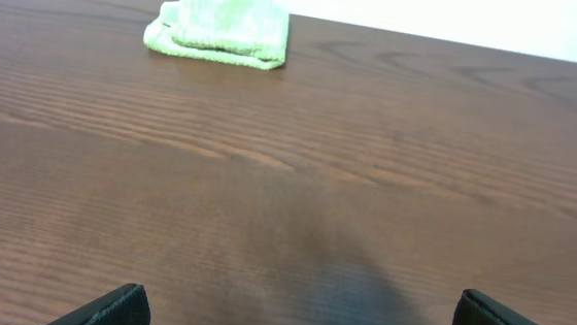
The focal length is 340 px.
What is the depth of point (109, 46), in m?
0.41
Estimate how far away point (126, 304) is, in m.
0.09
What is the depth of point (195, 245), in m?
0.23
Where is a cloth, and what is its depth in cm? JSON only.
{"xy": [229, 31], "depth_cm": 40.5}
